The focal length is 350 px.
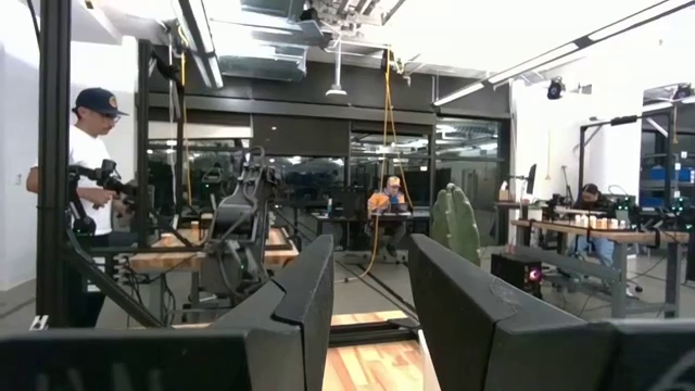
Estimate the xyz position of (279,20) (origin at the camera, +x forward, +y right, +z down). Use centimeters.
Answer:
(322.5, -60.0, -158.1)

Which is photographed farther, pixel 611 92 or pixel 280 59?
pixel 611 92

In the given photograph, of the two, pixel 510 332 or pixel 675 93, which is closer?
pixel 510 332

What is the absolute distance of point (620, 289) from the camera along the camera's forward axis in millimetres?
2709

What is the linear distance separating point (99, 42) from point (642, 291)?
6144 millimetres

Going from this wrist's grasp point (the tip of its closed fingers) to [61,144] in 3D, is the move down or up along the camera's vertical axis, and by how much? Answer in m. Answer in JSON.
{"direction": "up", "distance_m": 0.105}

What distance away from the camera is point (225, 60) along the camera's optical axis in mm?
4059

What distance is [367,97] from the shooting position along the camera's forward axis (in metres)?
5.246

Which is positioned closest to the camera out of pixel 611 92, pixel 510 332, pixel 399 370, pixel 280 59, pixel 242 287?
pixel 510 332

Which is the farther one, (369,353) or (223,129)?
(223,129)

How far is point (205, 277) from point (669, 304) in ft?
11.810

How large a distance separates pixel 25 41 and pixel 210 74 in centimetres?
172.0

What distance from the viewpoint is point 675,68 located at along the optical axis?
4339 mm

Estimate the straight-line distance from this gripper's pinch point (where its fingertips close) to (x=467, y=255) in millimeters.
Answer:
397

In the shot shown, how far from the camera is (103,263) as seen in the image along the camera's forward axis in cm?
163.4

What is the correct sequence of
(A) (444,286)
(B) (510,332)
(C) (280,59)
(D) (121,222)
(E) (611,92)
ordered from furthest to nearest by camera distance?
(E) (611,92), (C) (280,59), (D) (121,222), (A) (444,286), (B) (510,332)

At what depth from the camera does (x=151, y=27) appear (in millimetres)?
3794

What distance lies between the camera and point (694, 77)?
4.178 meters

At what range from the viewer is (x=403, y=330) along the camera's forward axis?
82.1cm

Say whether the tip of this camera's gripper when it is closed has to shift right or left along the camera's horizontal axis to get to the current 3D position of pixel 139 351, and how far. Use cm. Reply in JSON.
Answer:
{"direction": "left", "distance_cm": 3.1}

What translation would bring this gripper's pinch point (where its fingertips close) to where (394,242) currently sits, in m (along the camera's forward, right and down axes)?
(4.795, 0.674, 0.671)

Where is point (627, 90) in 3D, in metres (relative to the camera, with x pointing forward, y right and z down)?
(4.767, 3.845, -1.391)

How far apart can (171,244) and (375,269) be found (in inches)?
124.03

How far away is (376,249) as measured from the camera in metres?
4.663

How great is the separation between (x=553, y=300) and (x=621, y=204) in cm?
107.9

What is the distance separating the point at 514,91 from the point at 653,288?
11.083 feet

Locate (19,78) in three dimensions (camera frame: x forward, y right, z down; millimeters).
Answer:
(3321, -3092, -1080)
